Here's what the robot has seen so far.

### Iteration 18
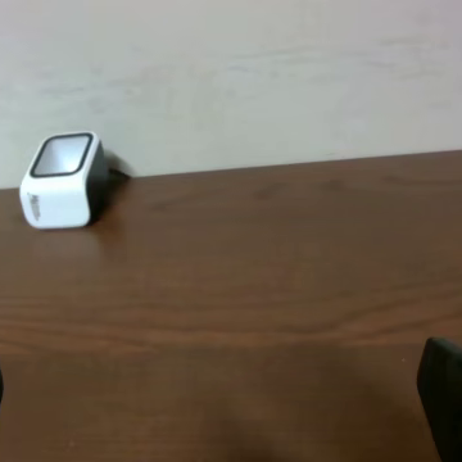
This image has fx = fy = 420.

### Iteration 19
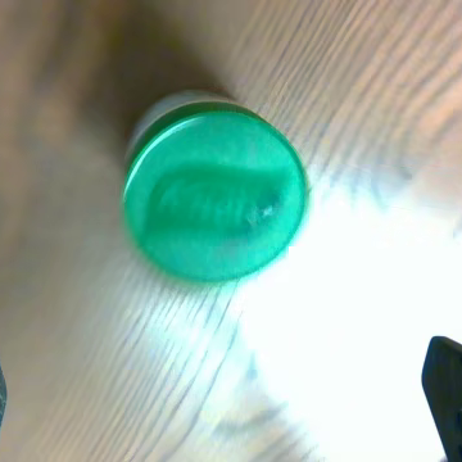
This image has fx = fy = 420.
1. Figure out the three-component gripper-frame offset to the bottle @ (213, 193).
0.00 m right, 0.02 m up, 0.07 m forward.
